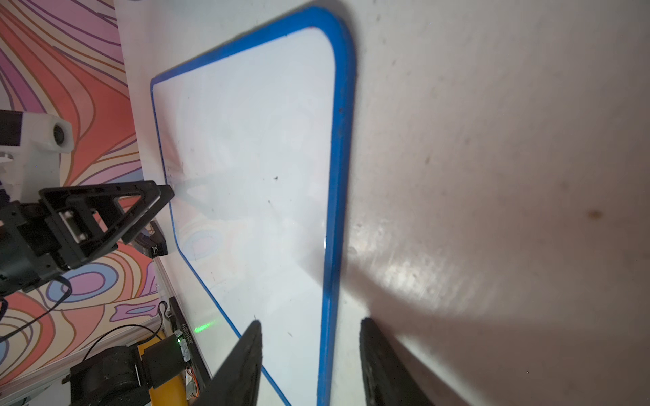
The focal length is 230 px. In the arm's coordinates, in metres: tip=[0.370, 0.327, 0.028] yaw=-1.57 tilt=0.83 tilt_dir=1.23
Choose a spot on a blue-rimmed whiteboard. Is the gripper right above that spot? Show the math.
Blue-rimmed whiteboard: pixel (254, 105)
Spot straight below the gripper: (345, 310)
Gap right in the image ≈ -0.055 m
Gap up in the image ≈ 0.091 m
Image right, in the arm's axes = (cos(yaw), sin(yaw)) = (cos(-1.57), sin(-1.57)) = (0.001, -1.000)
Image up, in the arm's axes = (-sin(yaw), cos(yaw)) = (1.000, 0.001)
Move = gap right × image right + gap up × image up = -0.055 × (0.001, -1.000) + 0.091 × (1.000, 0.001) = (0.091, 0.055) m
Target = tip + move = (0.370, 0.327) + (0.091, 0.055) = (0.461, 0.382) m
Distance to move = √(0.091² + 0.055²) = 0.106 m
Lined up (within 0.02 m)? 0.106 ≥ 0.02, so no
